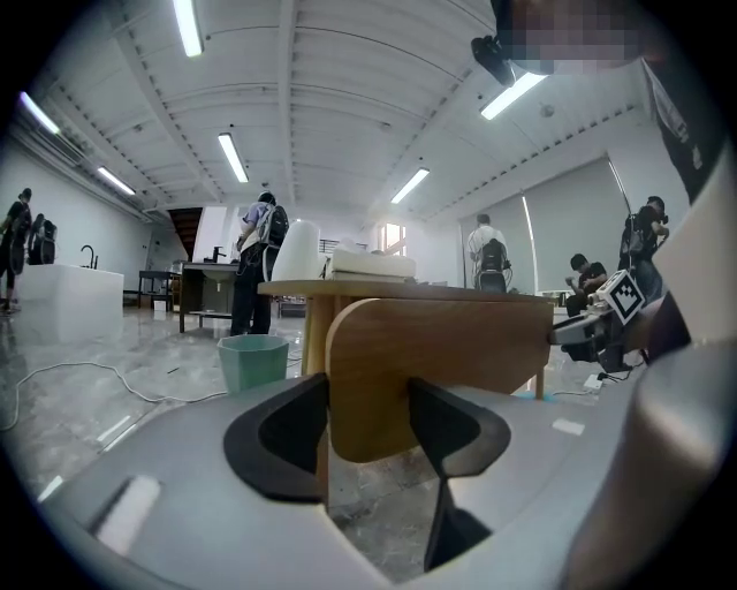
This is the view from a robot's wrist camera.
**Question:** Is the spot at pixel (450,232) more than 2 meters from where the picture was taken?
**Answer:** Yes.

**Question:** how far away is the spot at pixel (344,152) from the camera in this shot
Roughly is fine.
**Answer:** 2.5 meters.

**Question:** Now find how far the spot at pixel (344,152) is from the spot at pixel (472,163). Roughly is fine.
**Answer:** 2.3 meters.

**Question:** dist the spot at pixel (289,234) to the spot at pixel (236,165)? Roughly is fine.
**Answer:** 3.4 meters.

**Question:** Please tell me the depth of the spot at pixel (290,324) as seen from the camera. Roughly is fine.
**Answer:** 2.8 meters.

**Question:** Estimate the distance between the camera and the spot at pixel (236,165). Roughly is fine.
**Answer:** 2.1 meters.

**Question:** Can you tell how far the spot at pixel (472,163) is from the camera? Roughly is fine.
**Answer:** 2.5 meters.

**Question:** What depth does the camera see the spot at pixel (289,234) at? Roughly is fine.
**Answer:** 0.3 meters.

